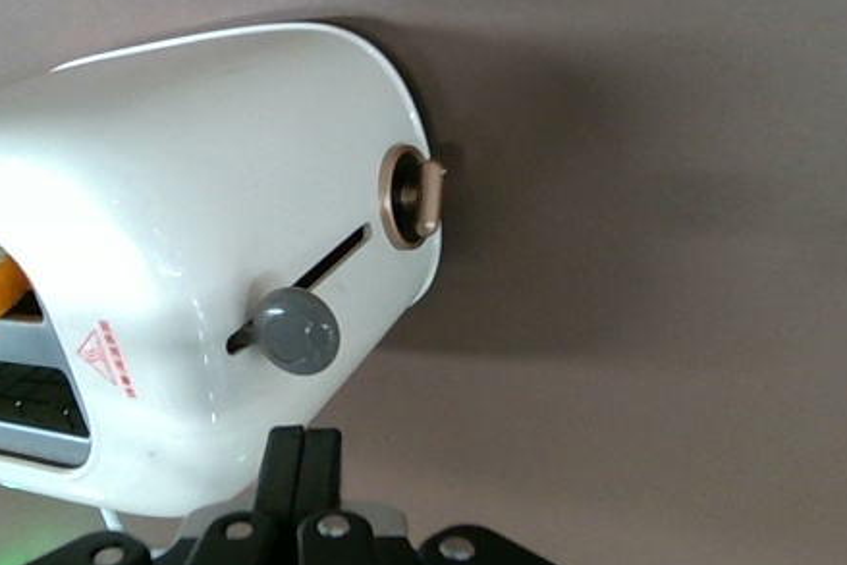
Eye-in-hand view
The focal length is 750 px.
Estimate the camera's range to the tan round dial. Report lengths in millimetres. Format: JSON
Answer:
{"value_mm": 277}
